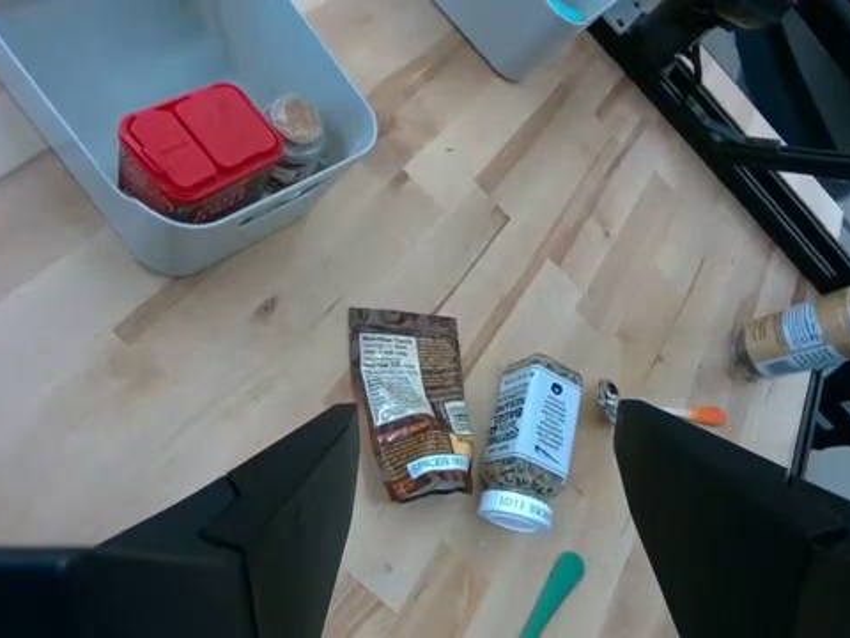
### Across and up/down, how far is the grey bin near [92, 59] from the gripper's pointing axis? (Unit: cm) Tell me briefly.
It's 21.6 centimetres left and 8.8 centimetres up.

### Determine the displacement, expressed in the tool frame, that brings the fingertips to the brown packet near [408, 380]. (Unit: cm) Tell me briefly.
You'd move 3.0 centimetres left, 10.2 centimetres down and 23.3 centimetres forward.

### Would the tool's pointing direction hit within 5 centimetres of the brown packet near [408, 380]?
no

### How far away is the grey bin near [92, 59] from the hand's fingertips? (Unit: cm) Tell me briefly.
Around 35.8 centimetres, I'd say.

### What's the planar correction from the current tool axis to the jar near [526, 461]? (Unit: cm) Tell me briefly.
It's 4.2 centimetres right and 14.1 centimetres down.

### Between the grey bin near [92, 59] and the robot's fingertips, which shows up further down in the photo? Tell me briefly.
The robot's fingertips are further down in the photo.

